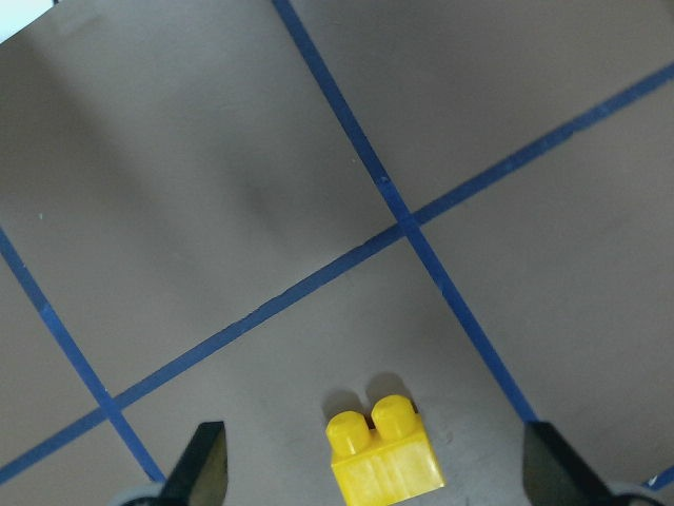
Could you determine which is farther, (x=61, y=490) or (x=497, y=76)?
(x=61, y=490)

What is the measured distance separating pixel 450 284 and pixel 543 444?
19.6cm

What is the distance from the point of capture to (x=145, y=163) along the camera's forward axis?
12.74 inches

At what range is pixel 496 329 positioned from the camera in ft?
1.067

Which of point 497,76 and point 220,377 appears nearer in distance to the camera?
point 497,76

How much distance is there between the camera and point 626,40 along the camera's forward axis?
0.308 metres

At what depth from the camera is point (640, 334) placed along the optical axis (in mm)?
323

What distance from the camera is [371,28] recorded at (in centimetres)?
31.2

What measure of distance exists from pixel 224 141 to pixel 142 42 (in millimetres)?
83

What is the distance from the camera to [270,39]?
315mm

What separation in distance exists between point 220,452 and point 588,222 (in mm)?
276

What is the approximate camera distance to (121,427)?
33.9 centimetres

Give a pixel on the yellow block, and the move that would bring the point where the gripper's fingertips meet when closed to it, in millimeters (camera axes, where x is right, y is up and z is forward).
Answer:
(383, 454), offset (15, -66, 141)

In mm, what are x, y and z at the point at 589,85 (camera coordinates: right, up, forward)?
(159, 108, 311)

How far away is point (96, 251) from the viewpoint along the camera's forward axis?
32.9cm

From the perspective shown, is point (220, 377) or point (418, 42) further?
point (220, 377)

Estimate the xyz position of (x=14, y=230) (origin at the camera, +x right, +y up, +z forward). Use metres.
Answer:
(-0.220, 0.017, 0.330)

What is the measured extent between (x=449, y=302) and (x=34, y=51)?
0.320m
